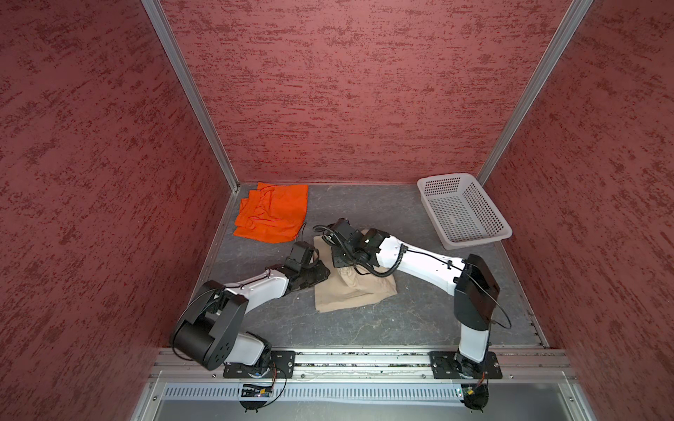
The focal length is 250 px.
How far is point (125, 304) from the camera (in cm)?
65.2
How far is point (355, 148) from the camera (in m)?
1.109
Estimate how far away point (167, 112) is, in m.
0.806
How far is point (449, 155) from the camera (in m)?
1.138
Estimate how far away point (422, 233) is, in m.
1.067
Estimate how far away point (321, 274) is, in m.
0.816
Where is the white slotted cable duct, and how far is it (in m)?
(226, 393), 0.713 m
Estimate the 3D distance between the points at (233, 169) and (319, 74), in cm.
62.1
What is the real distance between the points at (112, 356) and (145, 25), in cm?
88.6
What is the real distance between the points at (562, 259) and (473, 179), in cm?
46.3
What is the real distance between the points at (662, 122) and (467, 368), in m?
0.709
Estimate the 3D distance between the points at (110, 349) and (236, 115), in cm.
81.0
